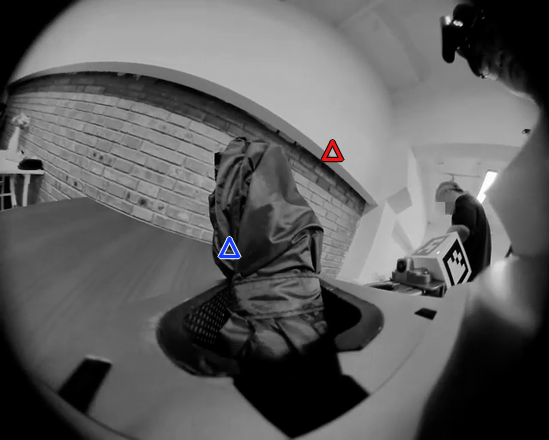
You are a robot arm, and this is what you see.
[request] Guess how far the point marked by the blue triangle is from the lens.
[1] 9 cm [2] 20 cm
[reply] 1
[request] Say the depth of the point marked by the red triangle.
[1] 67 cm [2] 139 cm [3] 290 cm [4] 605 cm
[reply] 1
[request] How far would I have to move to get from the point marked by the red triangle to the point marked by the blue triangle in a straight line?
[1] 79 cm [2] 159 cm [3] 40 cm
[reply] 1
